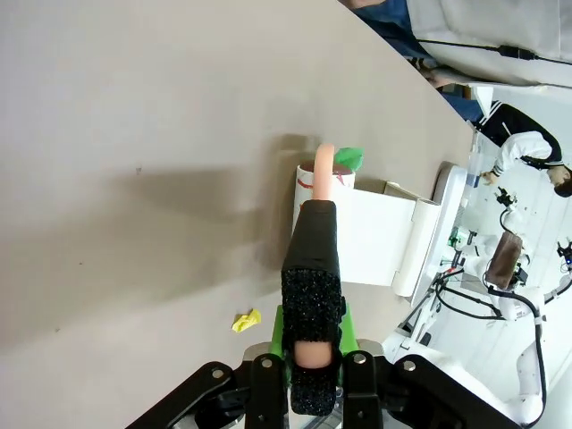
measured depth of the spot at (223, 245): 22.2 centimeters.
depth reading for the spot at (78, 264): 14.1 centimeters.
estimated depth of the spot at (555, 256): 266.3 centimeters.
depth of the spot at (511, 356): 299.6 centimeters.
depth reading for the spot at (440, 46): 44.7 centimeters.
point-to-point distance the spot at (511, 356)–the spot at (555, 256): 130.4 centimeters.
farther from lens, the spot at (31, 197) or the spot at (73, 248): The spot at (73, 248).
